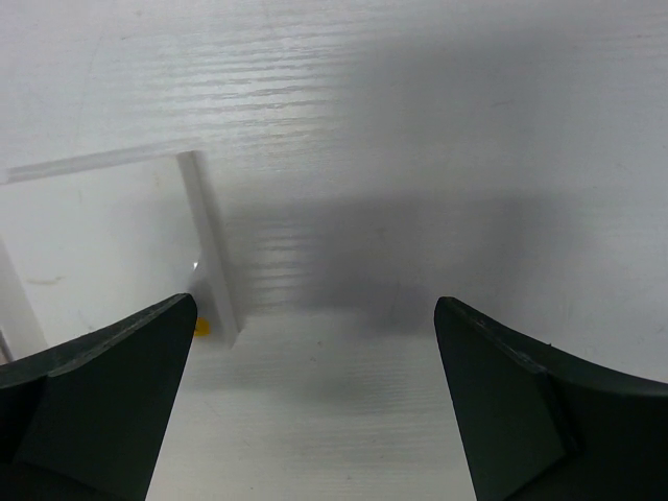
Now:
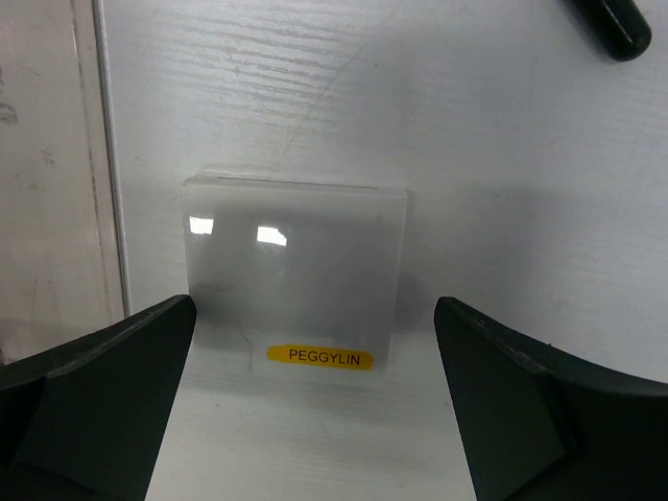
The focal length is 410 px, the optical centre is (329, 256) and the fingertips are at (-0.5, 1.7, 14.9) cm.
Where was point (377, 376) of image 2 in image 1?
[219, 341]
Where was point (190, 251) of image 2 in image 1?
[11, 249]
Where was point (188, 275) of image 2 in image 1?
[17, 273]
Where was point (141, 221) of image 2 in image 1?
out of view
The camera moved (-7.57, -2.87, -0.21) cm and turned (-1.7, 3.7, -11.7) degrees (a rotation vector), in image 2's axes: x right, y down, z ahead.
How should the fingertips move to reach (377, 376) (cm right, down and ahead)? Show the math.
Match in image 1: (219, 341)
Lens distortion: small
With the camera's turn undone = (219, 341) rotated by (1.7, -3.7, 11.7) degrees = (177, 303)
Shift in x = 177 − 377 = -200 px
Pixels from centre = 177 − 329 = -152 px
Depth = (focal length × move right − pixels from centre × move ahead) ÷ shift = (410 × (-7.57) − (-152) × (-0.21)) ÷ (-200) = (-3103.7 − 31.92) ÷ (-200) = -3135.62 ÷ (-200) = 15.7 cm
Right of the camera = (x − centre x) × depth ÷ focal length = (377 − 329) × 15.7 ÷ 410 = 1.8 cm
Down from the camera = (y − centre y) × depth ÷ focal length = (376 − 256) × 15.7 ÷ 410 = 4.6 cm
Offset = (right, down, depth) − fingertips = (1.8, 4.6, 15.7) − (-0.5, 1.7, 14.9) = (2.3, 2.9, 0.8) cm
Would closing now pinch that exact spot? no
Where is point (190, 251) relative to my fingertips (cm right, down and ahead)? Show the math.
Match in image 1: (11, 249)
Lens distortion: small
With the camera's turn undone = (11, 249) rotated by (1.7, -3.7, 11.7) degrees = (-25, 165)
Shift in x = -25 − 190 = -215 px
Pixels from centre = -25 − 329 = -354 px
Depth = (focal length × move right − pixels from centre × move ahead) ÷ shift = (410 × (-7.57) − (-354) × (-0.21)) ÷ (-215) = (-3103.7 − 74.34) ÷ (-215) = -3178.04 ÷ (-215) = 14.8 cm
Right of the camera = (x − centre x) × depth ÷ focal length = (190 − 329) × 14.8 ÷ 410 = -5.0 cm
Down from the camera = (y − centre y) × depth ÷ focal length = (251 − 256) × 14.8 ÷ 410 = -0.2 cm
Offset = (right, down, depth) − fingertips = (-5.0, -0.2, 14.8) − (-0.5, 1.7, 14.9) = (-4.5, -1.9, -0.1) cm
Would closing now pinch that exact spot? maybe
